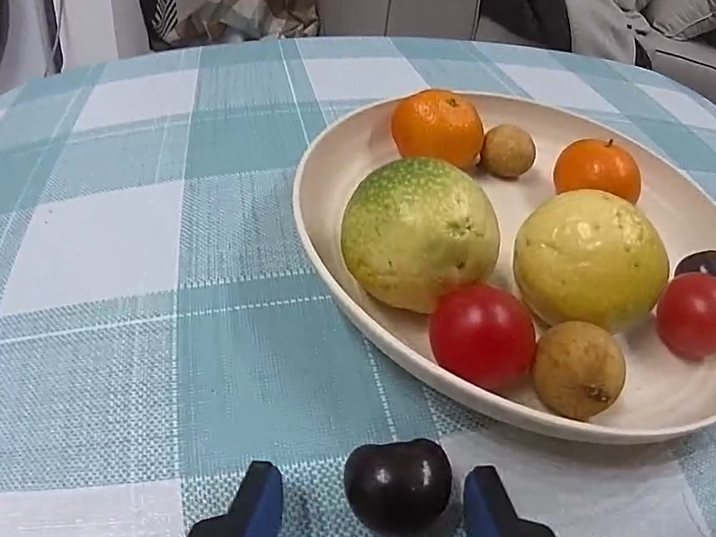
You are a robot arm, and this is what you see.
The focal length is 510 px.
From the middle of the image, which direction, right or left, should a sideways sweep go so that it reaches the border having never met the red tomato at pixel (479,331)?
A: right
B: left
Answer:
B
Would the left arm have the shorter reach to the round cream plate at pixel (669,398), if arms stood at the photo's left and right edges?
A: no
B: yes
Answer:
A
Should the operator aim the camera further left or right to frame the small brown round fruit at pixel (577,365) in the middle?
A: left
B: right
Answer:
B
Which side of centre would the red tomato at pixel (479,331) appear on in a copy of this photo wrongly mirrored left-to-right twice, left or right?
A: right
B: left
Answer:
A
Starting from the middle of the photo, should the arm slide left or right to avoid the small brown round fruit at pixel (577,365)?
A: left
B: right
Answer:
A
